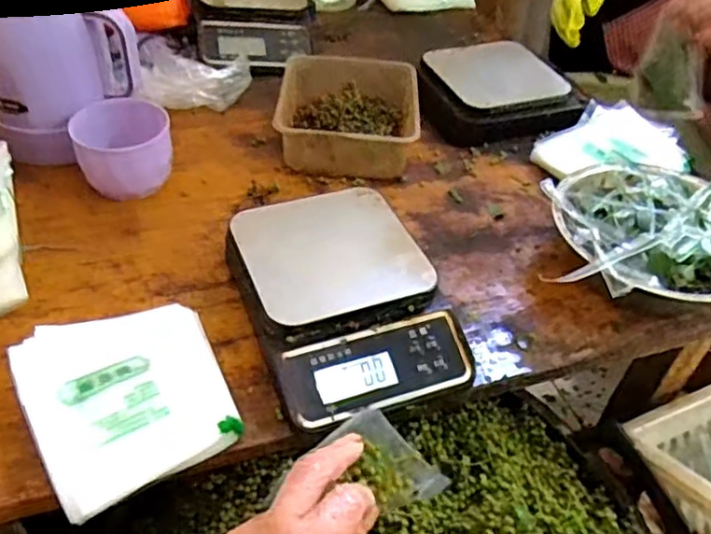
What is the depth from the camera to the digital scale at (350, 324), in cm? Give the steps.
Opposite edges: (307, 196), (391, 408)
Actual size across the line of sight ≈ 18.8 cm
Size in the image = √((391 − 307)² + (408 − 196)²) = 228 px
Focal length ≈ 660 px
Distance from the camera = focal length × actual size / size in the image = 660 × 18.8 / 228 = 54.4 cm
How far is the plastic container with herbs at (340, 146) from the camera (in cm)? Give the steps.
Opposite edges: (272, 119), (420, 119)
Actual size across the line of sight ≈ 16.5 cm
Size in the image = 420 − 272 = 148 px
Distance from the camera = focal length × actual size / size in the image = 660 × 16.5 / 148 = 73.6 cm
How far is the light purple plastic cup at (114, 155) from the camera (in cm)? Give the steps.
Opposite edges: (72, 147), (173, 147)
Actual size across the line of sight ≈ 9.9 cm
Size in the image = 173 − 72 = 101 px
Distance from the camera = focal length × actual size / size in the image = 660 × 9.9 / 101 = 64.7 cm
